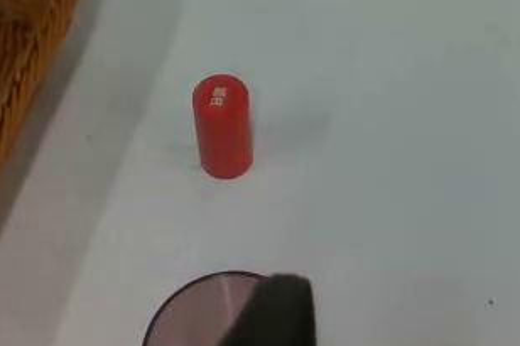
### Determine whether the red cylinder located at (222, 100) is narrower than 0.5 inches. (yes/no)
no

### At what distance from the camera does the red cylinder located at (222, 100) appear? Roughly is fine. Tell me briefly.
Along the camera's viewing axis, the red cylinder located at (222, 100) is 21 inches out.

